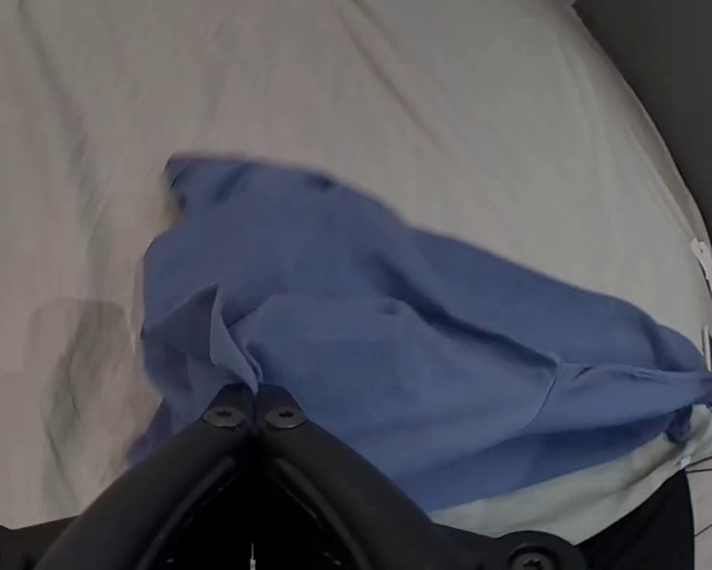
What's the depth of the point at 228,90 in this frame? 27.5 centimetres
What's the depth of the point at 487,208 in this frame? 36.9 centimetres
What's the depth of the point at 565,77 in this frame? 68.5 centimetres
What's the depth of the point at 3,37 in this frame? 19.0 centimetres
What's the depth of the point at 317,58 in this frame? 33.9 centimetres
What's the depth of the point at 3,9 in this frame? 19.4 centimetres
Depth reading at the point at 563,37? 85.8 centimetres
